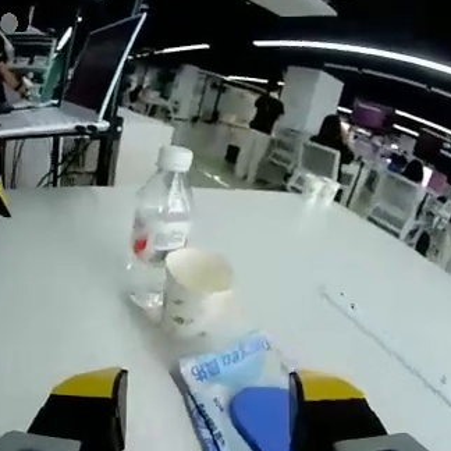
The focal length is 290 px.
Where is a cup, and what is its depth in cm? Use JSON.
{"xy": [198, 294], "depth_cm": 25.2}
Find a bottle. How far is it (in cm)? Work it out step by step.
Location: (160, 228)
Opposite edges: (134, 223), (188, 230)
Apparent span = sqrt((188 - 134)^2 + (230 - 223)^2) = 54 px
Actual span ≈ 5.5 cm
Distance = focal length * actual span / apparent span = 290 * 5.5 / 54 = 29.5 cm
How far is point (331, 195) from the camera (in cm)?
97.6
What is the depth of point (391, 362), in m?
0.314
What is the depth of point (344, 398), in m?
0.078
